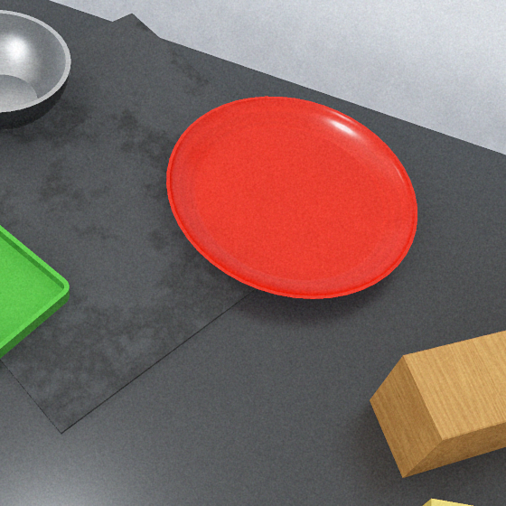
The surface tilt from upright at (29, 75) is 46 deg.
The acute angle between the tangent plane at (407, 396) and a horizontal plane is 90 deg.
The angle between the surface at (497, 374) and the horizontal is 0 deg.
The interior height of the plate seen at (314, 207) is 1.2 cm.
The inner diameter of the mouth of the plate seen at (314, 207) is 18.3 cm.
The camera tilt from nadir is 36 deg.
